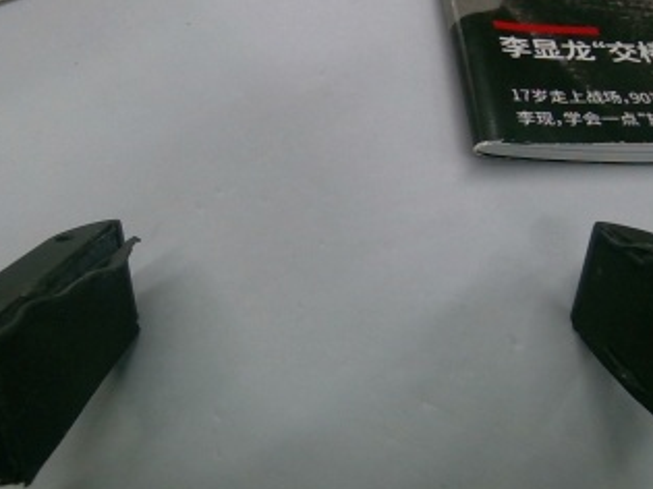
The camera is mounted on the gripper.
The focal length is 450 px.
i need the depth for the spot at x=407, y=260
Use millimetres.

102mm.

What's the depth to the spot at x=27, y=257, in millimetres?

69mm.

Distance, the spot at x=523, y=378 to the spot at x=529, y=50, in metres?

0.084m.

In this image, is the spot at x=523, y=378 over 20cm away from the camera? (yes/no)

No.

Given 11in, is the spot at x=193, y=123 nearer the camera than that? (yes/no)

Yes.

